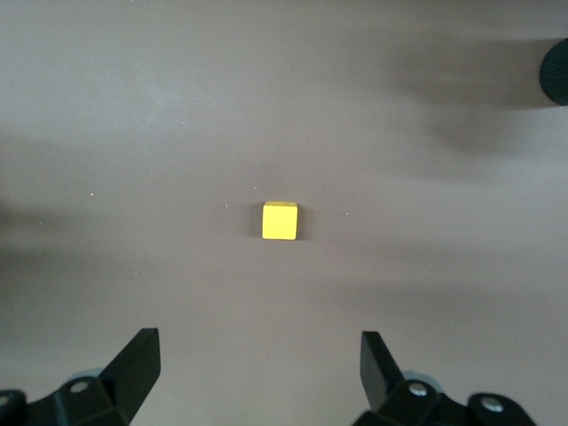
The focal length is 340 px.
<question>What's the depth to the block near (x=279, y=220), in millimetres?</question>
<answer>500 millimetres</answer>
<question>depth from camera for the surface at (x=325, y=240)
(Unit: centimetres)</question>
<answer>55.7 centimetres</answer>
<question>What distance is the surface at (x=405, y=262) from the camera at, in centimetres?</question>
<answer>56.0 centimetres</answer>
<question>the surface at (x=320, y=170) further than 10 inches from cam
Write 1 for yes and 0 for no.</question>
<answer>1</answer>
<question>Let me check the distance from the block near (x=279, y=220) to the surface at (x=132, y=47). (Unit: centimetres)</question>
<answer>34.1 centimetres</answer>
